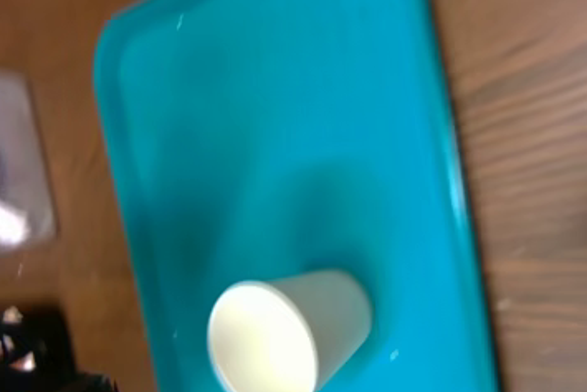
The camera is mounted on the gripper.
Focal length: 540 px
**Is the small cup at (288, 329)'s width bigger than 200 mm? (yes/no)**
no

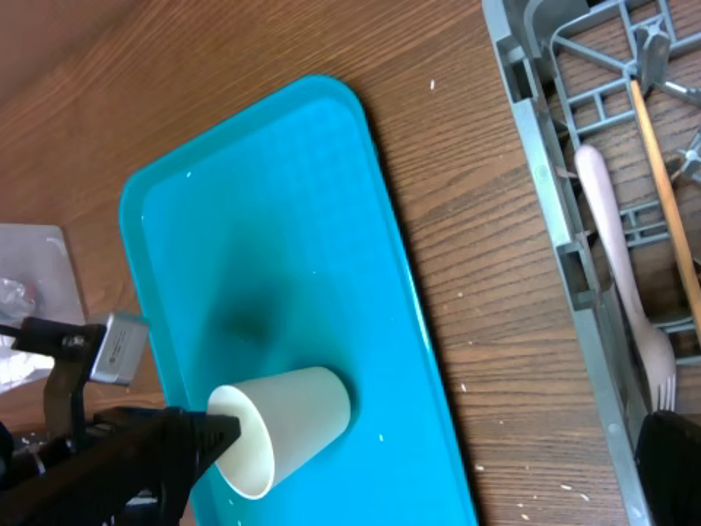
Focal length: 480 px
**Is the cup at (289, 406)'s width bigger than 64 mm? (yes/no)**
yes

